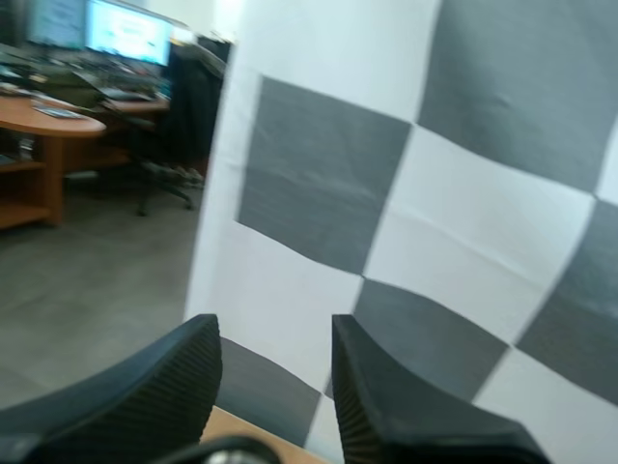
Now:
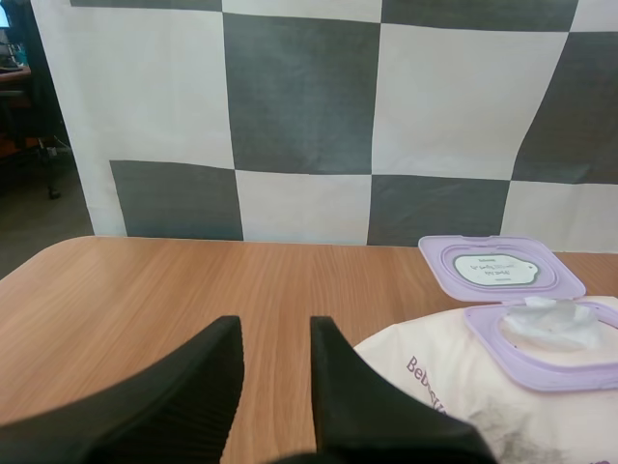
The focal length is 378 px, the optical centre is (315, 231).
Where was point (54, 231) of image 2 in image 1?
[130, 250]
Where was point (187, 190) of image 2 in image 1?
[272, 389]
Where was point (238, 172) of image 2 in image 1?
[325, 397]
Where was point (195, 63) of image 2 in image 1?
[322, 305]
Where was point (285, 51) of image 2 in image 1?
[409, 329]
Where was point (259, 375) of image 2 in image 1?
out of view
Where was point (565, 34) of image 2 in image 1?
out of view
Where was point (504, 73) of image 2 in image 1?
out of view
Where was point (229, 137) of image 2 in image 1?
[328, 369]
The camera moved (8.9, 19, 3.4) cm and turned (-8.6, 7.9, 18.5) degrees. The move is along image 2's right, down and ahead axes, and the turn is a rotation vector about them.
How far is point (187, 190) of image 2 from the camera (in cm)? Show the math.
In image 1: (272, 389)
Lens distortion: small
Corrected for the turn = (272, 389) rotated by (8.6, -7.9, -18.5) degrees = (265, 342)
Shift in y = 342 - 190 = 152 px
Pixels from centre = 342 - 231 = 111 px
Depth = (focal length * move down - pixels from centre * move ahead) / shift = (378 * 19 - 111 * 3.4) / 152 = (7182 - 377.4) / 152 = 6804.6 / 152 = 44.8 cm
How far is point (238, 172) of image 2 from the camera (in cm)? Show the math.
In image 1: (325, 397)
Lens distortion: small
Corrected for the turn = (325, 397) rotated by (8.6, -7.9, -18.5) degrees = (315, 331)
Shift in y = 331 - 172 = 159 px
Pixels from centre = 331 - 231 = 100 px
Depth = (focal length * move down - pixels from centre * move ahead) / shift = (378 * 19 - 100 * 3.4) / 159 = (7182 - 340) / 159 = 6842 / 159 = 43.0 cm
